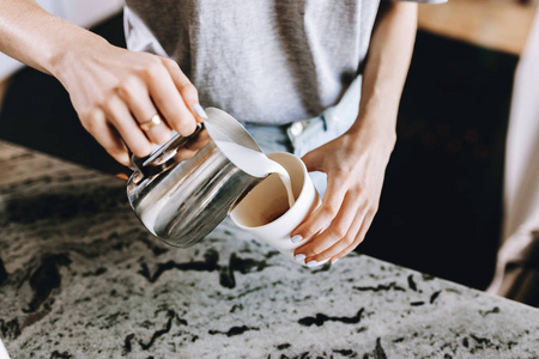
Q1. From the viewpoint of this shot, is the white ceramic cup under 40 inches away?
A1. Yep.

Q2. Depth ordering question: the spot at pixel (325, 4) in front of the stainless steel milk pitcher relative to the camera?
A2. Nope.

Q3. Does the camera see the spot at pixel (313, 80) from a shorter distance than the spot at pixel (335, 189)?
A3. Nope.

Q4. What's the camera's distance to the spot at pixel (254, 162)? Roughly is fine.
A4. About 17 inches.

